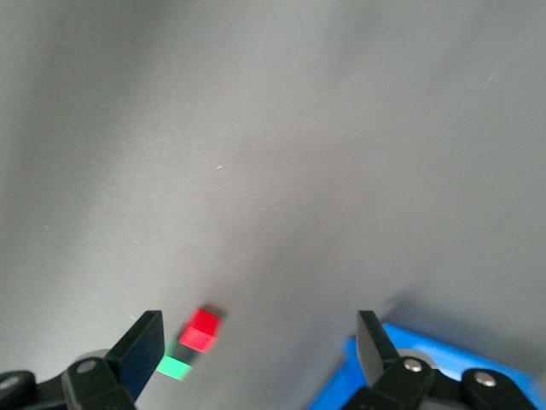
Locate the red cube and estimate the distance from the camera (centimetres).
[201, 329], 43.6cm
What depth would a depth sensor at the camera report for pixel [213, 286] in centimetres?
44.2
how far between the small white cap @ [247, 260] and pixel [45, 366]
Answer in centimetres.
no small white cap visible
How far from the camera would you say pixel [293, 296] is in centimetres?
45.2
